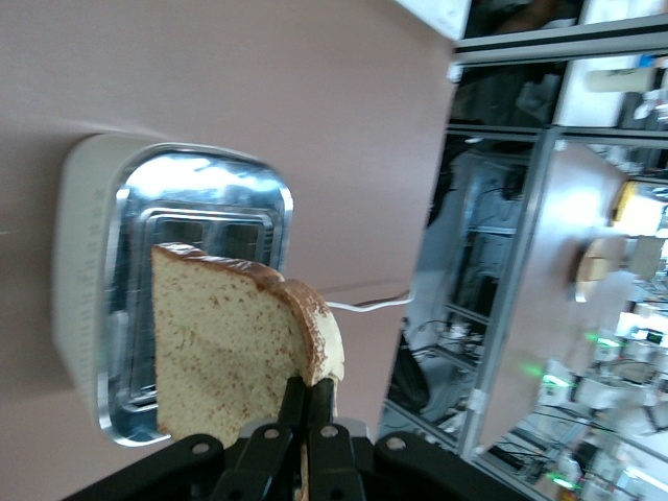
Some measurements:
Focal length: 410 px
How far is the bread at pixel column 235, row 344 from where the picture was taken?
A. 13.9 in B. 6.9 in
B
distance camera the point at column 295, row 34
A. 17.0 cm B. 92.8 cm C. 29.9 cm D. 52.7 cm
D
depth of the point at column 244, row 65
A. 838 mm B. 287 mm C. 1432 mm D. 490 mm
D
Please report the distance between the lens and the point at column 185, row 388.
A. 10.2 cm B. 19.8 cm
B
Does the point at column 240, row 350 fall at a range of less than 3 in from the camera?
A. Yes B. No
B
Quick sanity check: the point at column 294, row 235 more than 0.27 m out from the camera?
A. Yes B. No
A
